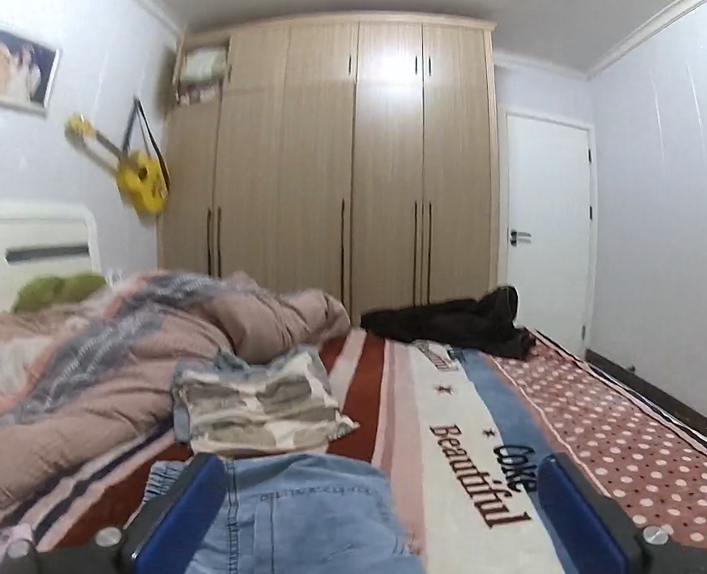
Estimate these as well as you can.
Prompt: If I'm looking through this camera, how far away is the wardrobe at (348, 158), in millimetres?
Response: 2181 mm

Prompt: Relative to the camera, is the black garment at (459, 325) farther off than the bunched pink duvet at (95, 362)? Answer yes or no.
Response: Yes

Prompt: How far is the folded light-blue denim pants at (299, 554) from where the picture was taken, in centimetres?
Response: 23 cm

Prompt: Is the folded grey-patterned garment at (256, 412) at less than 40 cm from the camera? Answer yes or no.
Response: No

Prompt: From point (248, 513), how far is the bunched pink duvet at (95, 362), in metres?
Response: 0.63 m

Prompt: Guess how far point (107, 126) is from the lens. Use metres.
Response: 1.66 m

